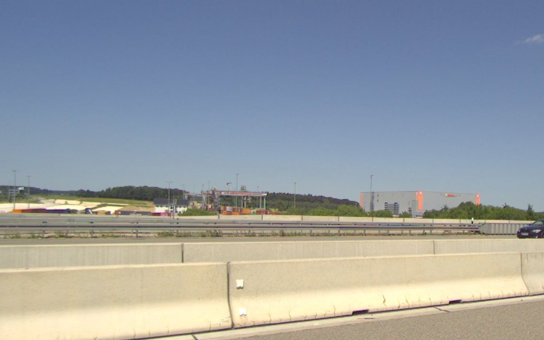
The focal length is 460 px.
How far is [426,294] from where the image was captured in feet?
23.9

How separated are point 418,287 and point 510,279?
234 cm

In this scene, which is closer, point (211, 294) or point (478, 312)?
point (211, 294)

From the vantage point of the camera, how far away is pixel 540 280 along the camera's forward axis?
341 inches

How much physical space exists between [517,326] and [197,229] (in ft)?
68.2

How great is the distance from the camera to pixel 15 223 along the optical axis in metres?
21.4

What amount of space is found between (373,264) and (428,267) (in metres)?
1.17

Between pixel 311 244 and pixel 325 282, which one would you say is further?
pixel 311 244

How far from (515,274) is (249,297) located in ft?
18.2

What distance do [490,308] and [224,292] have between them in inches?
169

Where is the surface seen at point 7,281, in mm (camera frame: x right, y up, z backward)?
(-2770, -1134, -5090)

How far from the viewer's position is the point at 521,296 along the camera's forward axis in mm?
7988

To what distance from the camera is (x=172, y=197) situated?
82.4 feet

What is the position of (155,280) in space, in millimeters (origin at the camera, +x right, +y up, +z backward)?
(-1407, -1298, -5692)

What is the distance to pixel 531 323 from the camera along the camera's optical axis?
5.85 metres

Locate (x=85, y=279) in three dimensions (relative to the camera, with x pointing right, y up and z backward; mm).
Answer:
(-2092, -1194, -5364)

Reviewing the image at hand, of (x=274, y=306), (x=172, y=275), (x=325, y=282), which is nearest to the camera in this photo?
(x=172, y=275)

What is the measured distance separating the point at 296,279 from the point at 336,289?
2.30ft

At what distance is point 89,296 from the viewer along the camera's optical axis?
5.37 meters

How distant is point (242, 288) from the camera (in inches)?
244

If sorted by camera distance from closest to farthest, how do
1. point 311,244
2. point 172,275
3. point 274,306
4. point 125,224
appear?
1. point 172,275
2. point 274,306
3. point 311,244
4. point 125,224

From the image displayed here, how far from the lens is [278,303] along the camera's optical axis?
621 cm

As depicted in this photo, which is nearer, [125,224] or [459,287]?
[459,287]
